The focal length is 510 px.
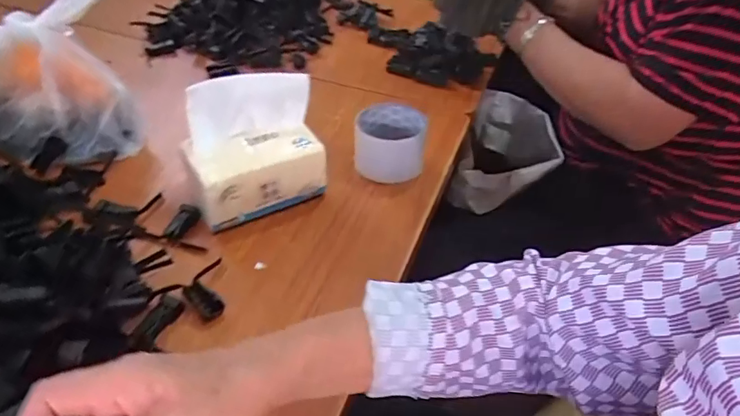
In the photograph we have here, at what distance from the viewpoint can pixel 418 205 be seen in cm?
57.4

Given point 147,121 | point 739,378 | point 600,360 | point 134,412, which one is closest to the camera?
point 739,378

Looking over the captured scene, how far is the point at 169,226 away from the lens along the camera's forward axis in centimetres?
52.2

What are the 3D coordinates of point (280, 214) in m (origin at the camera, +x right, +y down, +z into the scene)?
(-0.097, 0.007, 0.557)

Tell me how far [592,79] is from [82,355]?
67.7 centimetres

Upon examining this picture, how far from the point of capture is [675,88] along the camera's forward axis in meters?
0.59

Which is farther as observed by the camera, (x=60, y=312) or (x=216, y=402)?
(x=60, y=312)

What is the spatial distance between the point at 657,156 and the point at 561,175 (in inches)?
5.38

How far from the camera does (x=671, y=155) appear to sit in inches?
26.20

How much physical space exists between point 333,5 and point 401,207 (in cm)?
58.3

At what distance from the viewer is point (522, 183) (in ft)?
2.58

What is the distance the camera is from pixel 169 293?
46.0 centimetres

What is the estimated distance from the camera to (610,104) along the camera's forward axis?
27.99 inches

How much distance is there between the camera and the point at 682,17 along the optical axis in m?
0.56

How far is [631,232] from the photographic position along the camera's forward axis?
2.312 ft

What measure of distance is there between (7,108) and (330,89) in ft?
1.35

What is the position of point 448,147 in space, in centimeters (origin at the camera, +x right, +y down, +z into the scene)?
(10.4, -8.1, 67.9)

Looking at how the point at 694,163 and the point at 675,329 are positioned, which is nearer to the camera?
the point at 675,329

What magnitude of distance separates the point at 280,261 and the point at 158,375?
0.831 ft

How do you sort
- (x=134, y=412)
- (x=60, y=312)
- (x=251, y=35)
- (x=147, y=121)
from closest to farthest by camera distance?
(x=134, y=412), (x=60, y=312), (x=147, y=121), (x=251, y=35)

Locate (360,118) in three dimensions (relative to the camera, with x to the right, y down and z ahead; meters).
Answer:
(-0.012, -0.106, 0.600)

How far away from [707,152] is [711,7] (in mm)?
199
